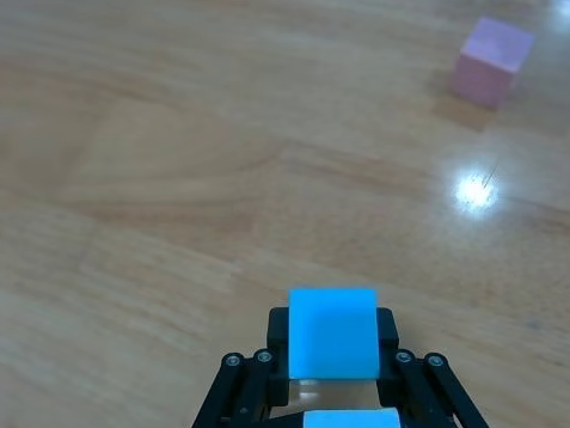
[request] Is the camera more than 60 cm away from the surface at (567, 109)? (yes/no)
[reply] No.
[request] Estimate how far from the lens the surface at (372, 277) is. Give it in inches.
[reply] Depth: 8.6 in.
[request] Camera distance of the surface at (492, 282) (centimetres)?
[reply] The surface at (492, 282) sits about 21.2 cm away.
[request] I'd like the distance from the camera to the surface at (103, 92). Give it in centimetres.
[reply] It's roughly 27.9 cm from the lens.
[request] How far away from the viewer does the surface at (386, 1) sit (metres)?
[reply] The depth is 0.295 m.
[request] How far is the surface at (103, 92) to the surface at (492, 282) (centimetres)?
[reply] approx 23.8 cm
